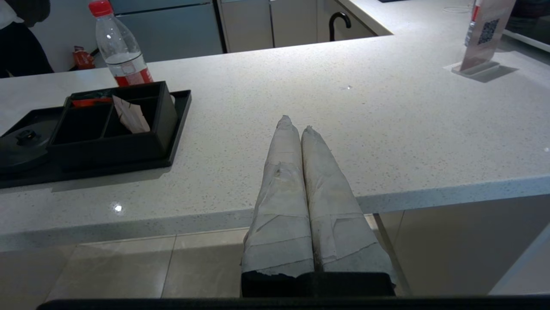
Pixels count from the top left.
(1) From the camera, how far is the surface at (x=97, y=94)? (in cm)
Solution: roughly 47.2 centimetres
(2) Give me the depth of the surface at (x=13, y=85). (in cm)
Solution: roughly 73.8 centimetres
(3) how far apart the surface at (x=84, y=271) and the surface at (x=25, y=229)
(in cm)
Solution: roughly 110.3 centimetres
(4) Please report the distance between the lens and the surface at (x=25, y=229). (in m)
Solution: roughly 0.360 metres
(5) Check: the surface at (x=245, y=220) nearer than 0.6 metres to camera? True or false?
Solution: true
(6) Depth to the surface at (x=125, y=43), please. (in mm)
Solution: roughly 473 millimetres
